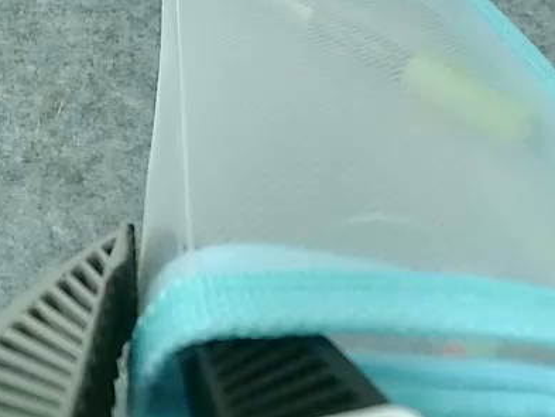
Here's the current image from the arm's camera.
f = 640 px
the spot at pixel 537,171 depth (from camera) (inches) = 10
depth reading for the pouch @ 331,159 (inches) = 9
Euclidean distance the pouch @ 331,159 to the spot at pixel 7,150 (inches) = 4
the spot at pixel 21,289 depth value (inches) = 8
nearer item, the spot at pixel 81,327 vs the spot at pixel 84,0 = spot at pixel 81,327
